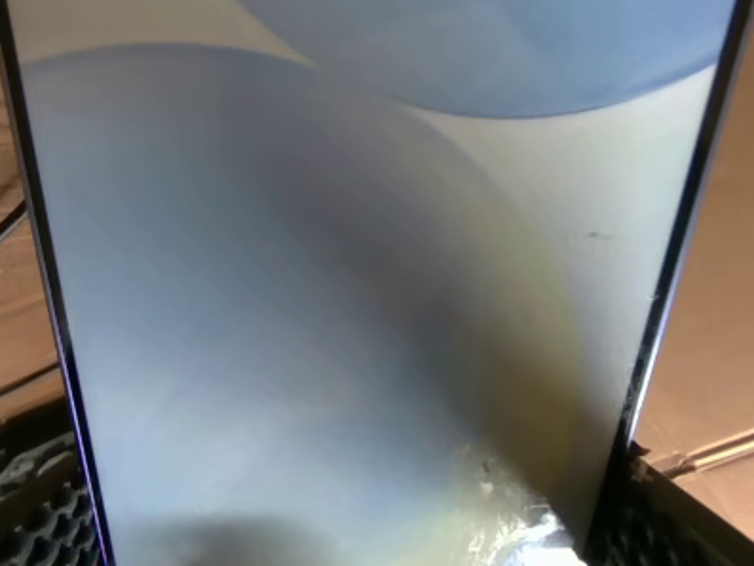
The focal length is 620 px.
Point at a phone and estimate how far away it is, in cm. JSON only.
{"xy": [365, 126], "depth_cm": 6.5}
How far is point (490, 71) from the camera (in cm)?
6.3
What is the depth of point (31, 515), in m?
0.072
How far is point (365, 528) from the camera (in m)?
0.089
